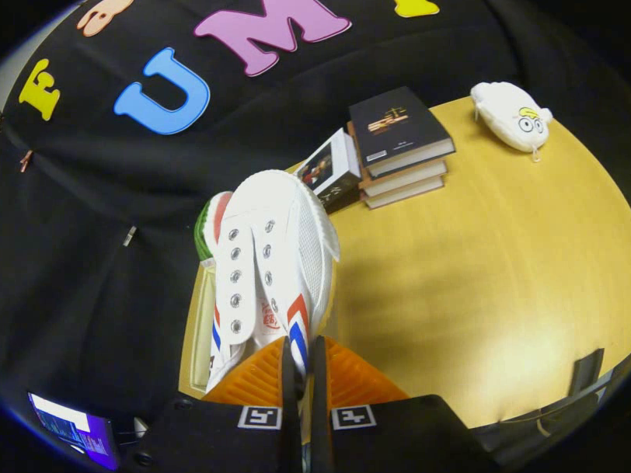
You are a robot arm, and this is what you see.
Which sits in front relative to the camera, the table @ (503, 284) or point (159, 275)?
the table @ (503, 284)
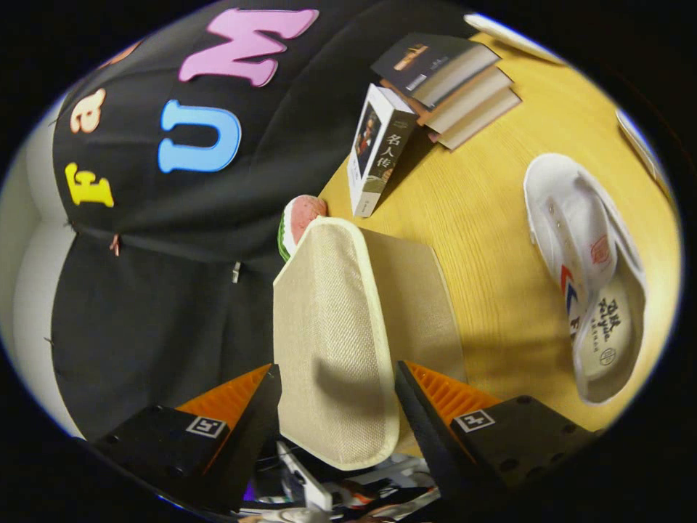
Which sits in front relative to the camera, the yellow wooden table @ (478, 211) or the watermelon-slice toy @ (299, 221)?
the yellow wooden table
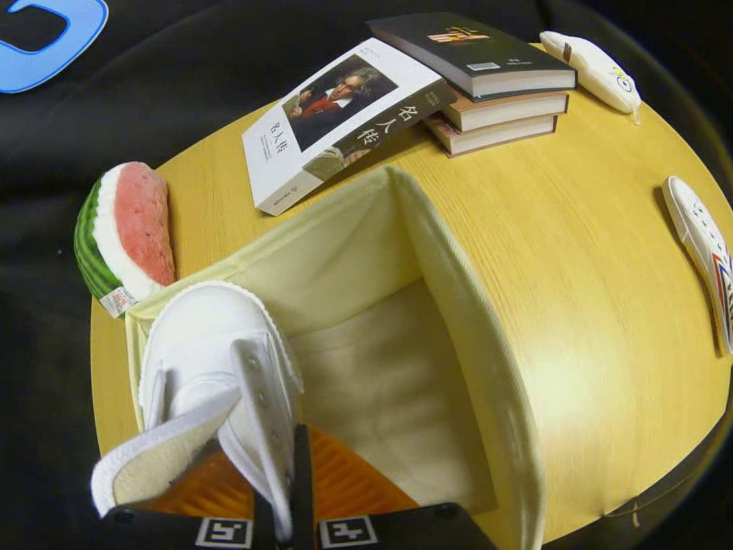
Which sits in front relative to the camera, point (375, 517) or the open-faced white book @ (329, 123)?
point (375, 517)
